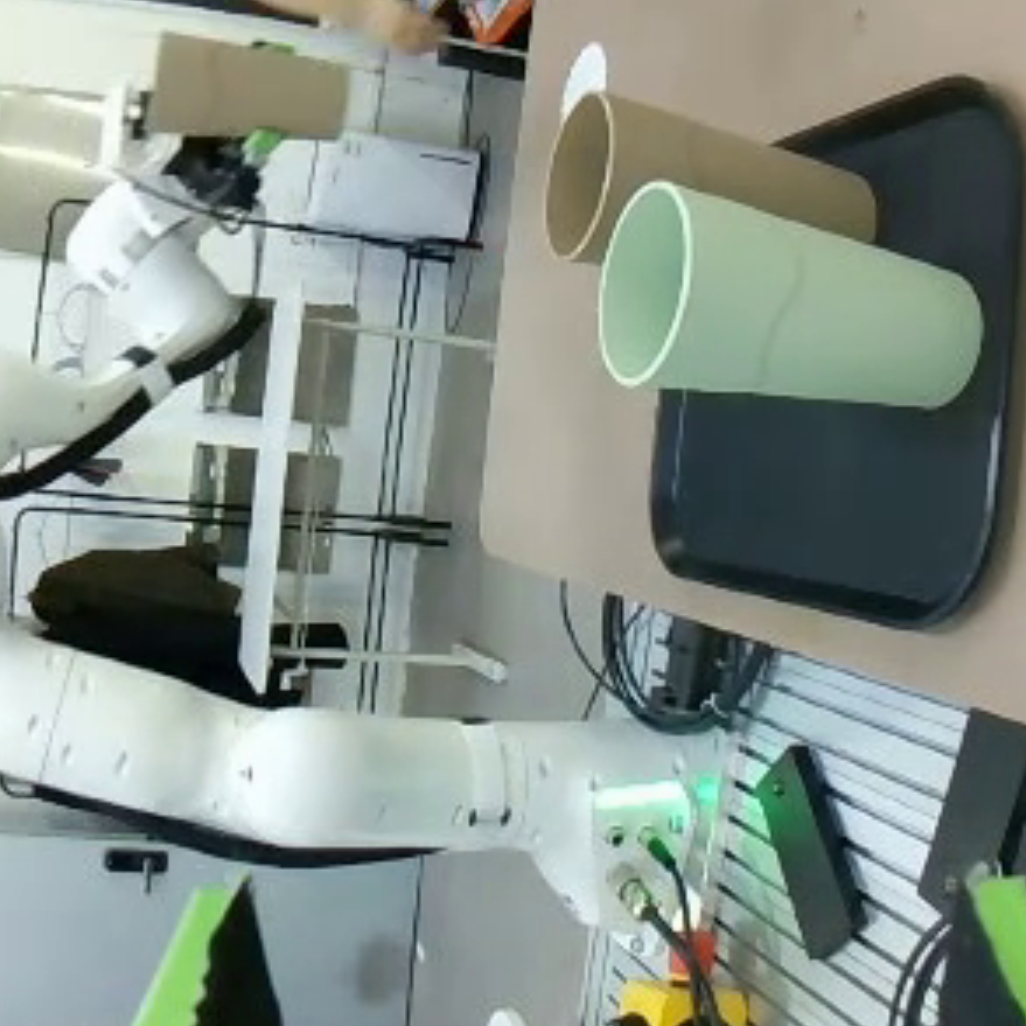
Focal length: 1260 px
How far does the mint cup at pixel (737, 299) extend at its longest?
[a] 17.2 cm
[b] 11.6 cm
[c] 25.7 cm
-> [a] 17.2 cm
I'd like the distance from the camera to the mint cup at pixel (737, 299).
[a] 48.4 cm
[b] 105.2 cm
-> [a] 48.4 cm
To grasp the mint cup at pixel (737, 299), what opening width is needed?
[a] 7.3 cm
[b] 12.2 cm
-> [a] 7.3 cm
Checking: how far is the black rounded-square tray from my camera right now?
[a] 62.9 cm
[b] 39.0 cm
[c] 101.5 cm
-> [a] 62.9 cm
